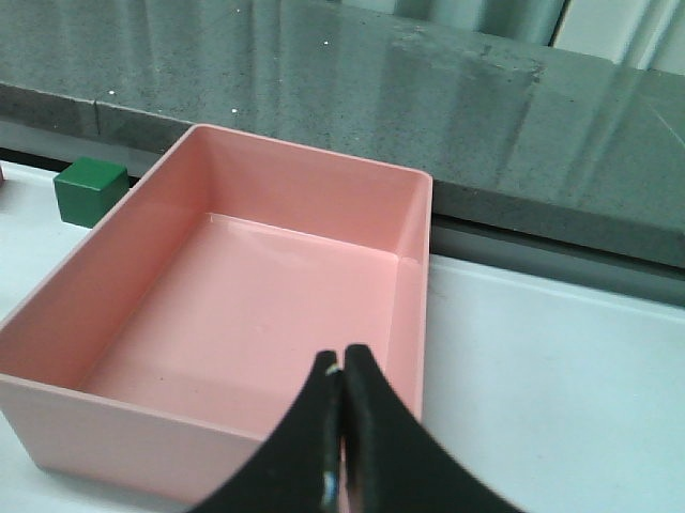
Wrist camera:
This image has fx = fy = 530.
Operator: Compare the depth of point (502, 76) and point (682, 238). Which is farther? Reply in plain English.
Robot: It's point (502, 76).
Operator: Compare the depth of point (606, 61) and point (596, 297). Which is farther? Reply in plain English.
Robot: It's point (606, 61).
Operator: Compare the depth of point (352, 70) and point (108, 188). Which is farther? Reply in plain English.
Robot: It's point (352, 70).
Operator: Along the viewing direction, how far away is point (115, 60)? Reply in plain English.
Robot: Point (115, 60) sits about 62 centimetres away.
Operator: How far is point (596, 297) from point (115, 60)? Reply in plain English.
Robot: roughly 61 centimetres
